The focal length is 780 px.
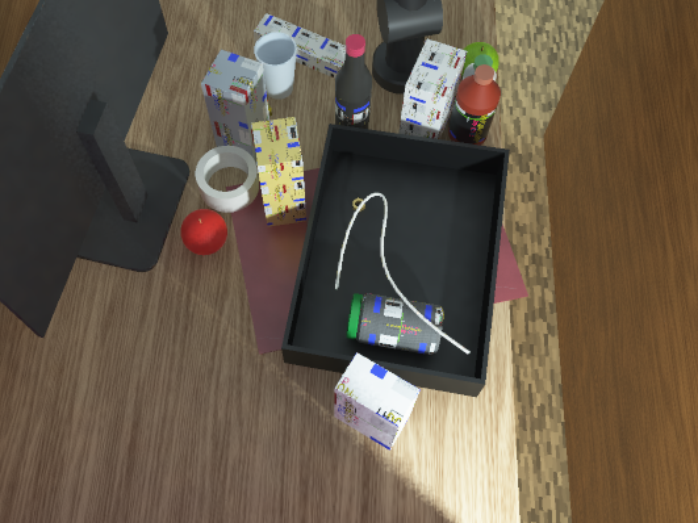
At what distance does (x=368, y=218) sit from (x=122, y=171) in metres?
0.410

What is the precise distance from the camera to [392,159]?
1.373 meters

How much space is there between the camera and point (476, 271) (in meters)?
1.291

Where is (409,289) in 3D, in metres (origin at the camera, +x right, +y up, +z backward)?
(0.097, -0.046, -1.275)

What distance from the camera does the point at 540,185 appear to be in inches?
93.14

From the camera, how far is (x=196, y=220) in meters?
1.244

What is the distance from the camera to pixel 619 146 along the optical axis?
1.751 meters

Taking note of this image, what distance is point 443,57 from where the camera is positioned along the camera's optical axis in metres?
1.273

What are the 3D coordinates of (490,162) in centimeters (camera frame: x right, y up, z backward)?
(23.7, 16.6, -133.1)

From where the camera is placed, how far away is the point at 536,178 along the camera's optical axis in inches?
93.56

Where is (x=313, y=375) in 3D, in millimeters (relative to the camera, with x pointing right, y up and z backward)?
(-56, -177, -1217)

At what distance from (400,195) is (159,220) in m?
0.411

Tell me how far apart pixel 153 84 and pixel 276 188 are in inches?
15.86

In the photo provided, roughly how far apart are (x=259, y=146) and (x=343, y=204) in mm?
235

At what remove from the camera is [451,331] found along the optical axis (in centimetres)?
124.8

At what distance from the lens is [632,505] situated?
5.204ft

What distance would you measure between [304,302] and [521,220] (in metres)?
1.216
